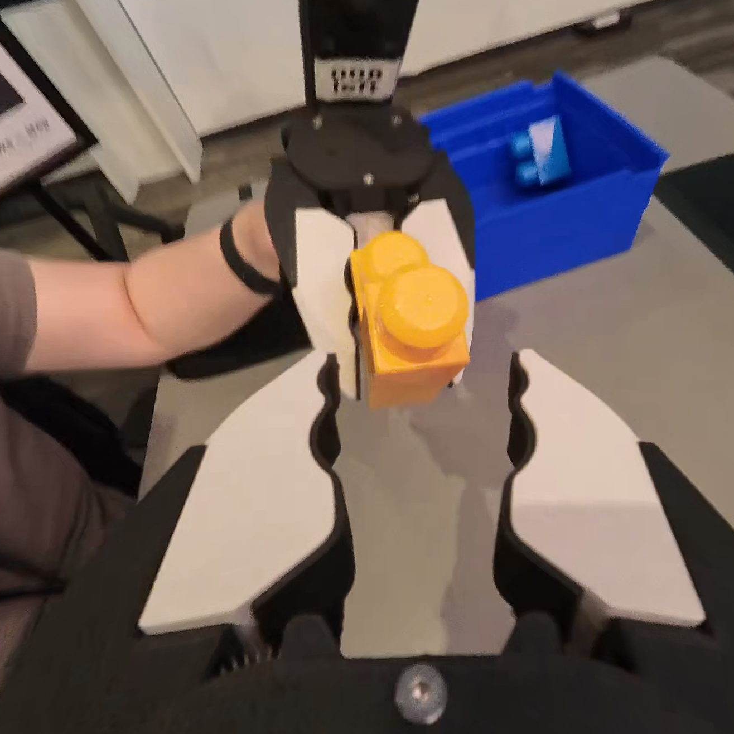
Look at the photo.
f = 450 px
Prompt: Which is the more faraway one, the surface at column 479, row 592 or the surface at column 546, row 555?
Response: The surface at column 479, row 592

Prompt: The surface at column 81, row 409 or the surface at column 424, row 487, which one's closer?
Response: The surface at column 424, row 487

Prompt: How far back from the lens is the surface at column 439, row 576 in centimeters?
Response: 30.3 cm

Prompt: What distance is the surface at column 425, row 477 from the camera at in centimeters?
Response: 35.2 cm

Prompt: Estimate how far from the lens the surface at column 299, row 261 is. Answer in centimeters.
Response: 21.0 cm

Prompt: I'd like to know the distance between the surface at column 546, row 555 and the surface at column 81, row 409. Answer in centimeters.
Response: 67.6 cm

